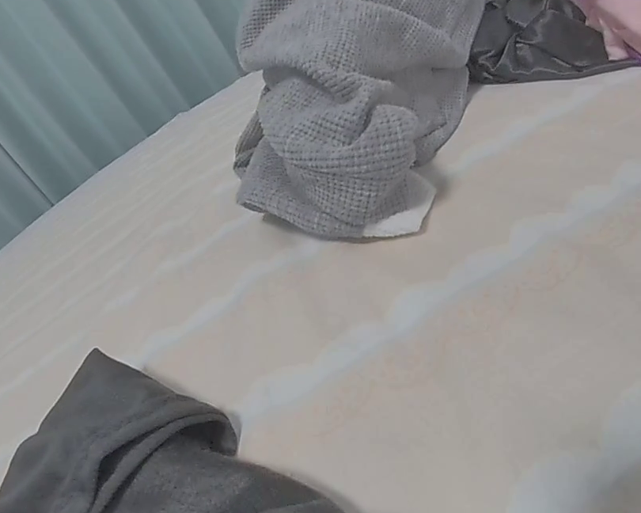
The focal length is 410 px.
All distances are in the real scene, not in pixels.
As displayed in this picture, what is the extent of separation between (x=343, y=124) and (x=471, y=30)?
0.561 ft

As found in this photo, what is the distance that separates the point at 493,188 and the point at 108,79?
4.430 feet

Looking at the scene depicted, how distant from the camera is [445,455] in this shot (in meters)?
0.096

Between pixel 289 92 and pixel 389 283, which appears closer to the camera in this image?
pixel 389 283

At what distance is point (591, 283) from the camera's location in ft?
0.391

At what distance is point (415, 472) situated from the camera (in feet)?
0.312

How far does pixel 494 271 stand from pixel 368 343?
0.051 m

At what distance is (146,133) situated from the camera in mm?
1291

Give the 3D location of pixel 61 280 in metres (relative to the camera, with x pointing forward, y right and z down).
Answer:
(0.376, -0.265, 0.016)

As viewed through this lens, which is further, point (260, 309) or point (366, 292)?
point (260, 309)

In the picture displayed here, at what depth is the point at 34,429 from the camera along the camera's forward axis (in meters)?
0.187

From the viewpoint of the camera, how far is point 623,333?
0.101m

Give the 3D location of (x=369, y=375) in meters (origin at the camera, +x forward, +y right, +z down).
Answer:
(0.126, 0.016, 0.037)

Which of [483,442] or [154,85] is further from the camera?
[154,85]

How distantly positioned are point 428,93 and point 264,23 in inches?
4.36

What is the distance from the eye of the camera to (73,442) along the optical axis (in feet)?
0.427

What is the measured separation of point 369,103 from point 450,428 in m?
0.131

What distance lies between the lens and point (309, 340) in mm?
151

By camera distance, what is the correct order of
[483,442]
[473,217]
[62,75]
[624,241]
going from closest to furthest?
[483,442]
[624,241]
[473,217]
[62,75]

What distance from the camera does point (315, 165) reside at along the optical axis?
6.83 inches

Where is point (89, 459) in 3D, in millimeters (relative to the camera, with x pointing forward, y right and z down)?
(119, -82, 68)

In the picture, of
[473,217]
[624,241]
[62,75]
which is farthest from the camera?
[62,75]

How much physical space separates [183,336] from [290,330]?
0.206ft
